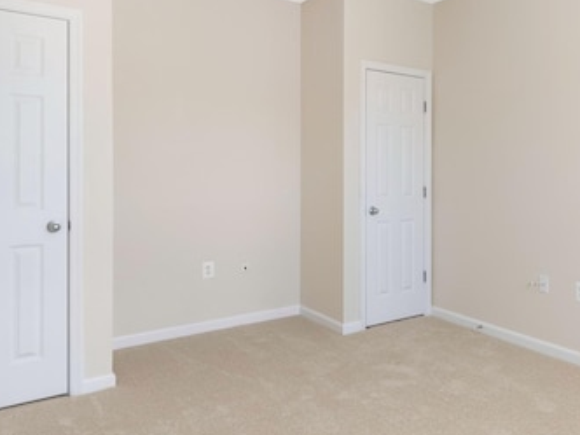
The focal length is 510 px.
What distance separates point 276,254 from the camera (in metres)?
4.52

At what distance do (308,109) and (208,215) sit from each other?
3.98 ft

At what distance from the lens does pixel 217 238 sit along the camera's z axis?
168 inches

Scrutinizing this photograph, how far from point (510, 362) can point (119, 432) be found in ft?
7.51

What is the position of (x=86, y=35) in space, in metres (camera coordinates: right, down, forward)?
(-1.11, -1.03, 3.07)

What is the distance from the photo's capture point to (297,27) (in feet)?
14.6

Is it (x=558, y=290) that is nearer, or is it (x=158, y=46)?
(x=558, y=290)

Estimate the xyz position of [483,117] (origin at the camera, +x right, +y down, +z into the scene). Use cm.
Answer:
(151, -78, 377)

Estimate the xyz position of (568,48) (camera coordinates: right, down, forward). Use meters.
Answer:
(1.83, -1.12, 3.04)

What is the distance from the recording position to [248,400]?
9.75 ft

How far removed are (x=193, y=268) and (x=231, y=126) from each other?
1.15 meters

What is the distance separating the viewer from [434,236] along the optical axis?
4372 millimetres

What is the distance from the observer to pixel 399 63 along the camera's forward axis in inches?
163

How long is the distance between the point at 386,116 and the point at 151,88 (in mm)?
1809

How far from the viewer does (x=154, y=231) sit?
4.05 m

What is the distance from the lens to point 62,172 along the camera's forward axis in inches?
122

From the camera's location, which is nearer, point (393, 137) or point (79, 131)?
point (79, 131)

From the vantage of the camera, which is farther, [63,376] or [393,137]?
[393,137]

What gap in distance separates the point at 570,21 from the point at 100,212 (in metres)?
3.13

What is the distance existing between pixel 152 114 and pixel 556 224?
118 inches

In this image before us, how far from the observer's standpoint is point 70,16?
3.02 m

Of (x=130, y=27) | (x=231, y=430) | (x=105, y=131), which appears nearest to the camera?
(x=231, y=430)

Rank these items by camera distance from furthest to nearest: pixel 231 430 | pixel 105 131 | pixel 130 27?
pixel 130 27 → pixel 105 131 → pixel 231 430
